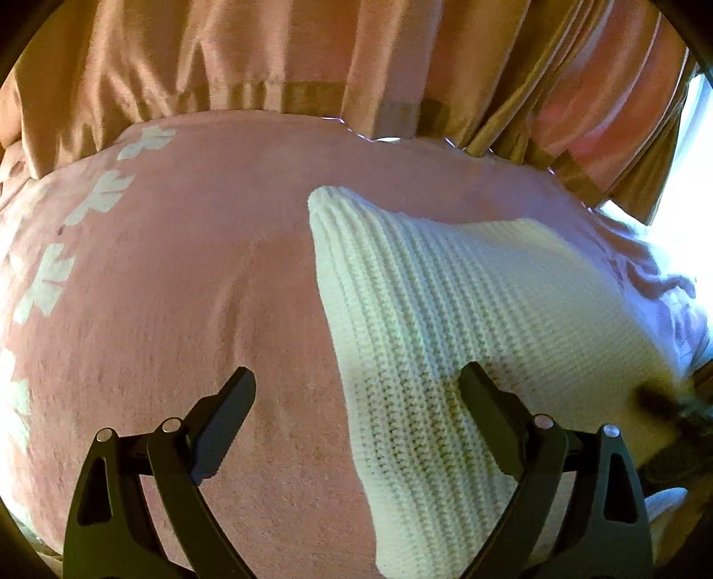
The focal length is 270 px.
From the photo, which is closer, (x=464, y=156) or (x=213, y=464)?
(x=213, y=464)

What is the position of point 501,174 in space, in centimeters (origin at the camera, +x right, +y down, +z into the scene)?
(28.7, -22.6, 44.5)

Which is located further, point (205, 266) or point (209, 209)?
point (209, 209)

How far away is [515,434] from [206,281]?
23.2 cm

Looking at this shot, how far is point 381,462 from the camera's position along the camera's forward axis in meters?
0.11

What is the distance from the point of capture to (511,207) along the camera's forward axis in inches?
15.30

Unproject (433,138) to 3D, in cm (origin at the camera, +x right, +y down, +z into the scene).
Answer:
(15.8, -30.1, 46.8)

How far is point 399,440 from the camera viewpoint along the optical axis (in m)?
0.11

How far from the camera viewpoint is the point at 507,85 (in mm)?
333

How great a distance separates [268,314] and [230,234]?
0.325 ft

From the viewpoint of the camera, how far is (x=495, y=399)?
0.280 feet

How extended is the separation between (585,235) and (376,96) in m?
0.51

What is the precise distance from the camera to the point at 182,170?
0.953 feet

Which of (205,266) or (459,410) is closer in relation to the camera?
(459,410)

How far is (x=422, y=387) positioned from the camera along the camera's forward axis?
4.61 inches

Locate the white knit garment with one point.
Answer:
(468, 321)

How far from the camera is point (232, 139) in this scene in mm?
347

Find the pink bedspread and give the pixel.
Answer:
(178,290)

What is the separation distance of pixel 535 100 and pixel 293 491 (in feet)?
2.21
